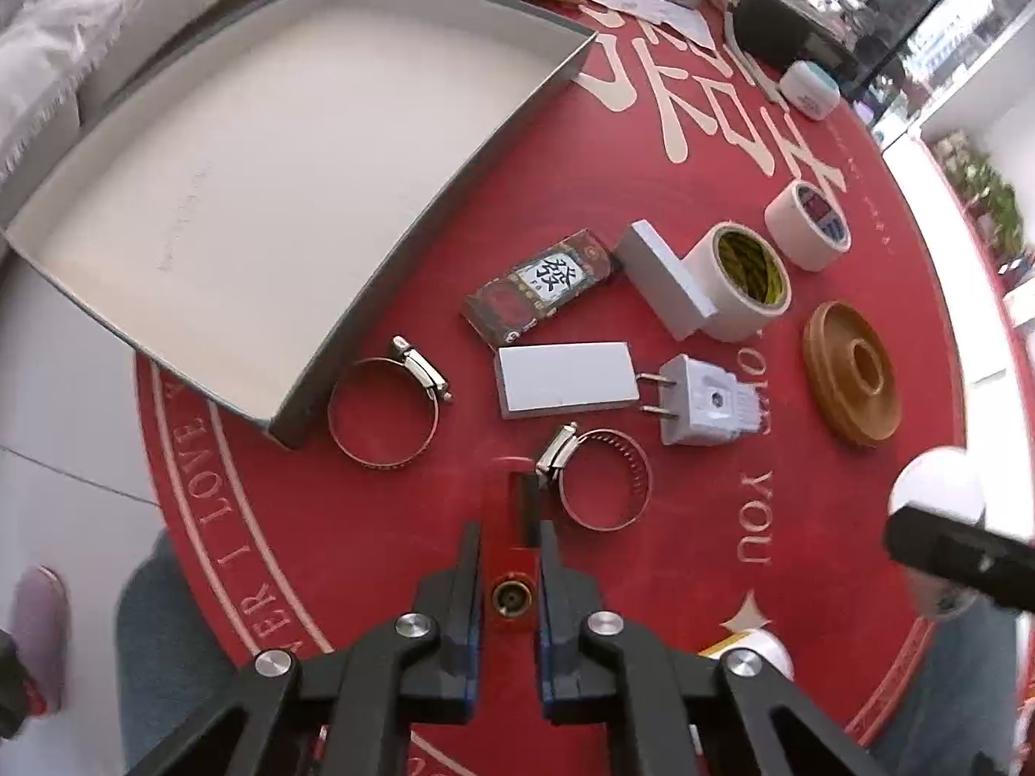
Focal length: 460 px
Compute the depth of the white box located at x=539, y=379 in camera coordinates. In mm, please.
155 mm
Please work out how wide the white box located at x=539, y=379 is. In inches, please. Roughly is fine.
1 in
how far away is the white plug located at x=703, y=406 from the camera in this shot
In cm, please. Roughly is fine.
16 cm
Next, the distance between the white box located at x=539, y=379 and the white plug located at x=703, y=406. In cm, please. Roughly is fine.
6 cm
